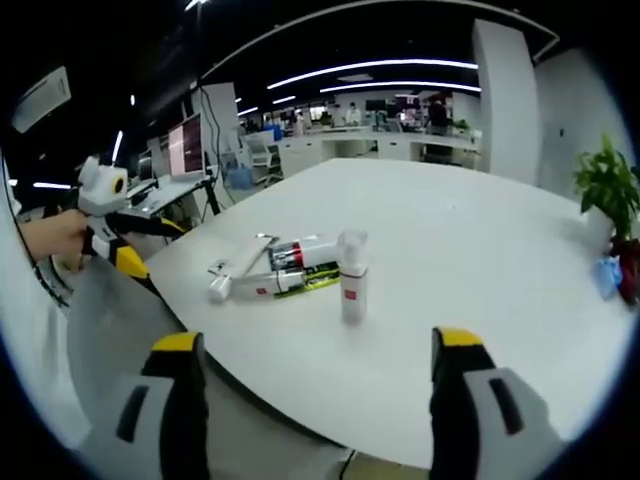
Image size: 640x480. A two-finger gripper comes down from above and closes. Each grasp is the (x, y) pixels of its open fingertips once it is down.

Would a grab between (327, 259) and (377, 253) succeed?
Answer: Yes

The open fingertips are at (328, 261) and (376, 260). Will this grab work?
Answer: Yes

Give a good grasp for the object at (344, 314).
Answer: [[328, 262], [376, 259]]

